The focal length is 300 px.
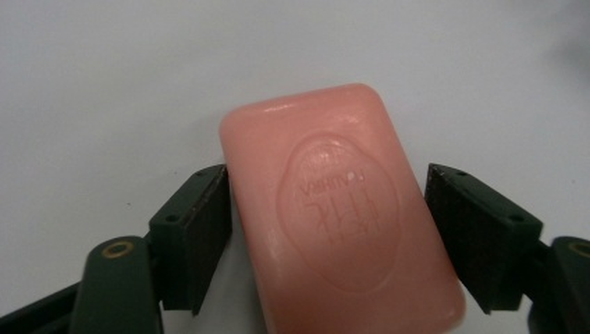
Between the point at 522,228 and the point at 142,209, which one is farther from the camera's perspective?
the point at 142,209

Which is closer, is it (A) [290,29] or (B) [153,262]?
(B) [153,262]

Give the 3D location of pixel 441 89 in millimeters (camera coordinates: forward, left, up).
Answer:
(130, -63, 34)

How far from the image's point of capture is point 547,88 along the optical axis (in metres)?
0.14

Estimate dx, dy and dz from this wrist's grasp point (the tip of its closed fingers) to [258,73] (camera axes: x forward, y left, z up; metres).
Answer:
(0.011, 0.025, 0.046)

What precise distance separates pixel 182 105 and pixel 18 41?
0.07 meters

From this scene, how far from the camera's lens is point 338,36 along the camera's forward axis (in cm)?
13.4

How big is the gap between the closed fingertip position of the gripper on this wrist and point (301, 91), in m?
0.04

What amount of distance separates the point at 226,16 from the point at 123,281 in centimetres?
11.7

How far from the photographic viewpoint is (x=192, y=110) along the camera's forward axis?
117 mm

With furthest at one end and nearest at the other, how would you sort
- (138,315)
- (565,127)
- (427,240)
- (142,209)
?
(565,127) > (142,209) > (427,240) > (138,315)

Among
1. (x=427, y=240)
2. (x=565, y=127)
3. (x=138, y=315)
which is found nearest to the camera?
(x=138, y=315)

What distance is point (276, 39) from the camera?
0.13m

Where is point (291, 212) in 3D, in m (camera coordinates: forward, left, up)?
(0.082, 0.001, -0.012)

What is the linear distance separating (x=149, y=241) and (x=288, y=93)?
79 millimetres

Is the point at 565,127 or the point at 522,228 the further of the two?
the point at 565,127

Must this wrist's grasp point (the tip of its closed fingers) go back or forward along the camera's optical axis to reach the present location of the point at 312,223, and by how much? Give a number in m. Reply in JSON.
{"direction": "back", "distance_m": 0.032}

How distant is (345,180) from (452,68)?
8.8 centimetres

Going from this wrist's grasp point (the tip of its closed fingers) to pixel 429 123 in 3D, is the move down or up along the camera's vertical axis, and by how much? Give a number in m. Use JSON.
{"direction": "up", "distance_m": 0.026}

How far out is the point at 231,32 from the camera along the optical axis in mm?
129

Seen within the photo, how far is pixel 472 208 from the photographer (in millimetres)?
73

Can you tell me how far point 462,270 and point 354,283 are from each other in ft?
0.09

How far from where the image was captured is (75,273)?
9.7cm

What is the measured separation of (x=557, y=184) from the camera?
0.12m

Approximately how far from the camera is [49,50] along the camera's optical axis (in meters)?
0.12

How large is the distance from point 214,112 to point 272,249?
0.06 m

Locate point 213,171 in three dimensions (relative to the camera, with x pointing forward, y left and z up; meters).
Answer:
(0.085, 0.023, -0.001)
